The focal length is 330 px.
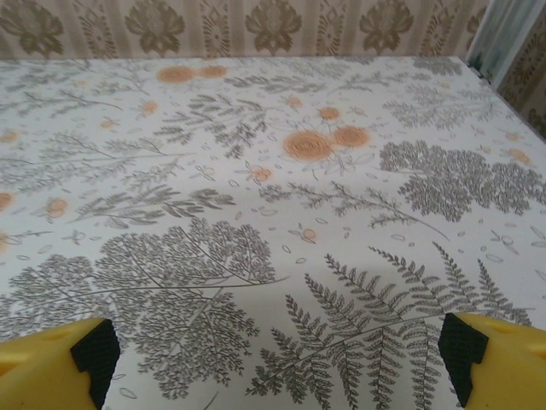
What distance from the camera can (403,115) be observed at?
1.045ft

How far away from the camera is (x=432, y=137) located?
0.296m

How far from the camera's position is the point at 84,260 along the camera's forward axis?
201 mm

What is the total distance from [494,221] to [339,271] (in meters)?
0.122

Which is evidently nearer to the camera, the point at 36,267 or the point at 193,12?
the point at 36,267

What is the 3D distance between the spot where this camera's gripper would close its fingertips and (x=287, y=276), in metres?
0.105

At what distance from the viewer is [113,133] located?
0.943 ft

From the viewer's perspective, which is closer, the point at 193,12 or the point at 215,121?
the point at 215,121

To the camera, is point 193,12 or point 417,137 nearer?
point 417,137

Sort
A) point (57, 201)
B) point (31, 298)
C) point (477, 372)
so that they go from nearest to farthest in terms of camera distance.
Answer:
point (477, 372) < point (31, 298) < point (57, 201)

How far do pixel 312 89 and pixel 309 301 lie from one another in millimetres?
238

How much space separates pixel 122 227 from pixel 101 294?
48mm

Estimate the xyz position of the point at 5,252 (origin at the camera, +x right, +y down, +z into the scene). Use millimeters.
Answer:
(-167, 29, 204)

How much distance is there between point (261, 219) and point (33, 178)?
0.578 ft

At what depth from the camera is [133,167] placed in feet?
0.850

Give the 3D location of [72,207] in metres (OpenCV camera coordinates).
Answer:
(-0.142, 0.002, 0.230)

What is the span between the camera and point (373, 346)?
17.2cm

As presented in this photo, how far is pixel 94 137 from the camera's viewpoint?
11.14 inches

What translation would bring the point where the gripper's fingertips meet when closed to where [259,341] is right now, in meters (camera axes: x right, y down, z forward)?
(-0.009, 0.035, 0.079)

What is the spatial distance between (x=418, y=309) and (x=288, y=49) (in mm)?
350

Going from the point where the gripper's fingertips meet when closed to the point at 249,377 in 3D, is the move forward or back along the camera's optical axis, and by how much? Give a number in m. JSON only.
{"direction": "forward", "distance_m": 0.067}

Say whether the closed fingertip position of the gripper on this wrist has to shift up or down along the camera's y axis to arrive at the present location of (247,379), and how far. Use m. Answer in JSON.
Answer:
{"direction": "down", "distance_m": 0.049}

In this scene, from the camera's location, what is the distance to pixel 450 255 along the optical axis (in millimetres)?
211

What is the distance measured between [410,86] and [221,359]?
0.330 metres

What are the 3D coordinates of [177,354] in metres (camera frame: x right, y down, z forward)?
(-0.049, 0.075, 0.166)

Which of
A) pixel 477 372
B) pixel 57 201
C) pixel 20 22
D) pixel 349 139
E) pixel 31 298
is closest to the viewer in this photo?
pixel 477 372

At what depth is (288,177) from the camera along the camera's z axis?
25.6 centimetres
